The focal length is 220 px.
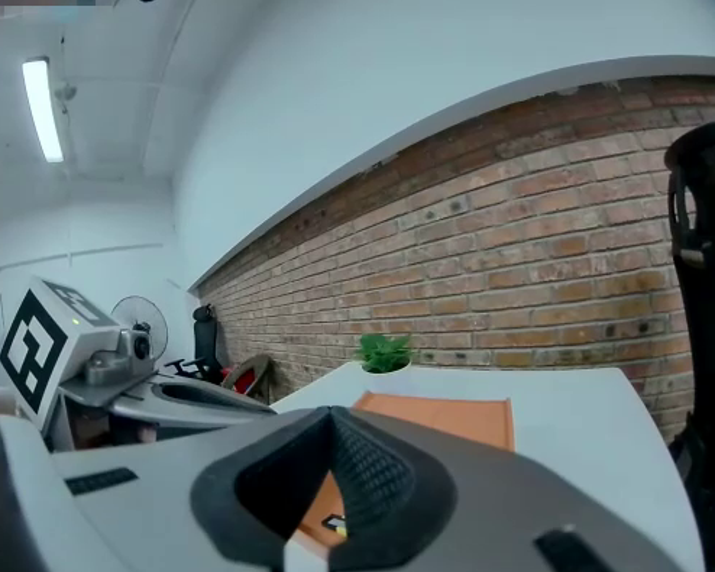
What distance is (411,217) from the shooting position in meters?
0.740

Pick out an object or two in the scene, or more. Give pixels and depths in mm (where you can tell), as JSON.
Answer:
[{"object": "knife", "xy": [333, 522]}, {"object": "box", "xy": [443, 417], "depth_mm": 284}]

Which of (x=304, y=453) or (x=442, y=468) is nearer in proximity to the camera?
(x=442, y=468)

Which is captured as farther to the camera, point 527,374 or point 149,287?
point 149,287

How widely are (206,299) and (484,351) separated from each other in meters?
2.783

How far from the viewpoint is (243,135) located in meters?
1.077

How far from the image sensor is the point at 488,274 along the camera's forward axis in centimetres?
61.8

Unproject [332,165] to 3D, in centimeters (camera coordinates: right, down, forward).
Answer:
(-8.3, -43.6, 73.8)

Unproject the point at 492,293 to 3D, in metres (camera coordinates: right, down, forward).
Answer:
(0.407, 0.018, 0.616)

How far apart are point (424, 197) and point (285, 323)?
3.347 ft

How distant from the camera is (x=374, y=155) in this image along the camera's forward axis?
0.681 m

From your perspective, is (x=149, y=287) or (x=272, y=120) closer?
(x=272, y=120)

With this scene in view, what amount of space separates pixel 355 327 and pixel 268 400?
90.7 cm

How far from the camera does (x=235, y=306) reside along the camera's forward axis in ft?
5.673

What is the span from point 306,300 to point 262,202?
0.564 metres

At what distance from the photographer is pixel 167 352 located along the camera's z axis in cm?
214.1

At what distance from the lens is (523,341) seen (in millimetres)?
569

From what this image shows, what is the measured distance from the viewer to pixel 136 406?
7.5 centimetres
